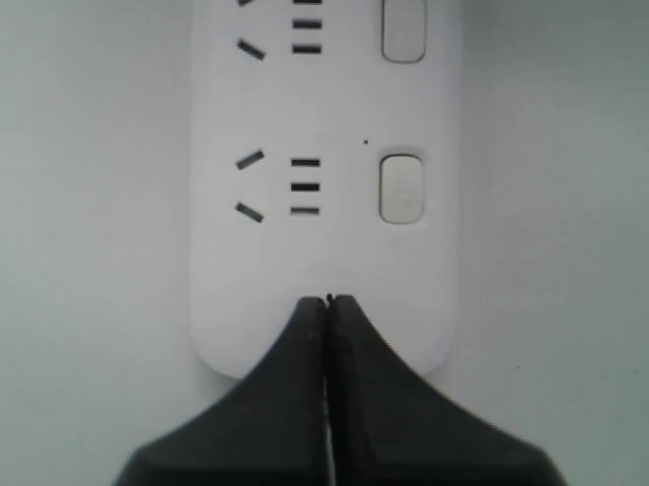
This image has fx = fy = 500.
### The surface at (551, 79) — depth?
Approximately 15.5 cm.

### Which sits in front relative to the camera, the surface at (585, 454) or the surface at (270, 199)?
The surface at (270, 199).

### What's the camera's distance to the surface at (502, 219)?
Approximately 15.4 cm.

### Estimate the camera's range to the surface at (168, 208).
Approximately 15.2 cm.

